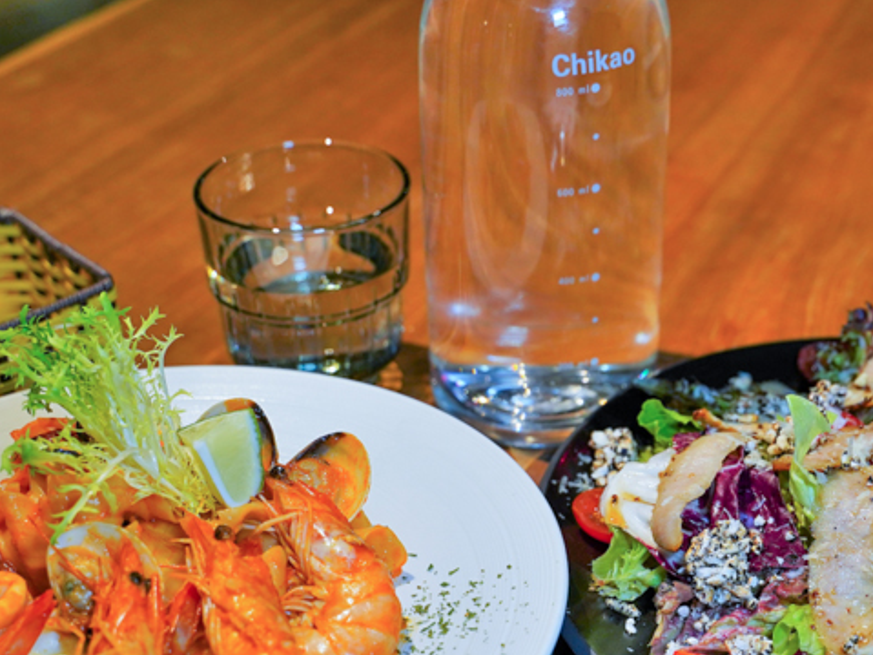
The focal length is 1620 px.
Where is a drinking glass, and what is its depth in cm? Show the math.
Position in the image: (308, 254)
Opposite edges: (281, 145), (338, 374)
Size in pixels = sqrt((338 - 281)**2 + (374 - 145)**2) = 236 px
True size ~ 9.3 cm
Distance = focal length * true size / size in pixels = 1620 * 9.3 / 236 = 63.8 cm
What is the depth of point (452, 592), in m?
0.530
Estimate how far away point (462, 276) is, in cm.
63.3
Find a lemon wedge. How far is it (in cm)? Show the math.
Position in the image: (232, 453)
Opposite edges: (221, 413), (246, 502)
Size in pixels = sqrt((246 - 221)**2 + (502 - 413)**2) = 92 px
True size ~ 3.1 cm
Distance = focal length * true size / size in pixels = 1620 * 3.1 / 92 = 54.6 cm
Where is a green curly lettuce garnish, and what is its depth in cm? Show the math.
Position in the image: (102, 407)
Opposite edges: (24, 314), (188, 509)
Size in pixels = sqrt((188 - 24)**2 + (509 - 314)**2) = 255 px
True size ~ 8.3 cm
Distance = focal length * true size / size in pixels = 1620 * 8.3 / 255 = 52.7 cm
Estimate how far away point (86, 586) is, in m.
0.493
